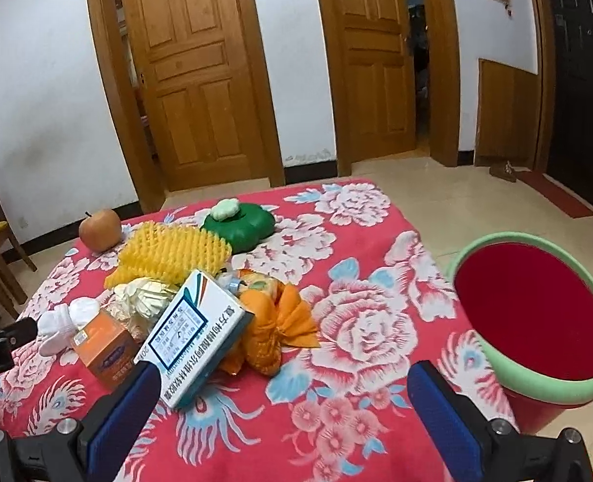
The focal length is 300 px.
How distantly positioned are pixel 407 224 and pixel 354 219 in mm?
69

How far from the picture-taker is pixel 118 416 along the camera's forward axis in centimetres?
6.5

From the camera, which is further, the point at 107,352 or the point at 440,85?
the point at 440,85

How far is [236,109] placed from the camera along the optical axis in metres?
1.846

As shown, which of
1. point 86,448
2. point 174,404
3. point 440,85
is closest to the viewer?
point 86,448

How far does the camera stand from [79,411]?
0.563 feet

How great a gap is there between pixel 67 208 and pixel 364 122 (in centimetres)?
228.7

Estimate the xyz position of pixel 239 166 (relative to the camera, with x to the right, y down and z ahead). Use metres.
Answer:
(-0.400, -0.535, 2.065)

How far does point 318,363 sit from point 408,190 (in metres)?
1.723

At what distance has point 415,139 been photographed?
2.370 m

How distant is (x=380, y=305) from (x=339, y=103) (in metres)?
1.757

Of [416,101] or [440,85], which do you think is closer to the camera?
[440,85]

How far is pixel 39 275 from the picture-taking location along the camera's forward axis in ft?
4.862

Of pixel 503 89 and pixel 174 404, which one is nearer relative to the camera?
pixel 174 404

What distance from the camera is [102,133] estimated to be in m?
1.533

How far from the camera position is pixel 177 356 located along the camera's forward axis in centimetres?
17.7

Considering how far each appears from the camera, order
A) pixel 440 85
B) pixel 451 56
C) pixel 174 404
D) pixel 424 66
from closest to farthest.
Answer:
pixel 174 404, pixel 451 56, pixel 440 85, pixel 424 66

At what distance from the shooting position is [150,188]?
1.862 metres

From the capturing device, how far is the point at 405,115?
7.320 ft

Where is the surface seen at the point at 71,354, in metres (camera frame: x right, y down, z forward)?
(-0.231, 0.109, 0.226)

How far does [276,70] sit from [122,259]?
169.4 centimetres

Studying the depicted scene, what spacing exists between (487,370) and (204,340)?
206 millimetres

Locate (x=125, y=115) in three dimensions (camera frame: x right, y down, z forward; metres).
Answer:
(-1.039, -0.816, 1.533)
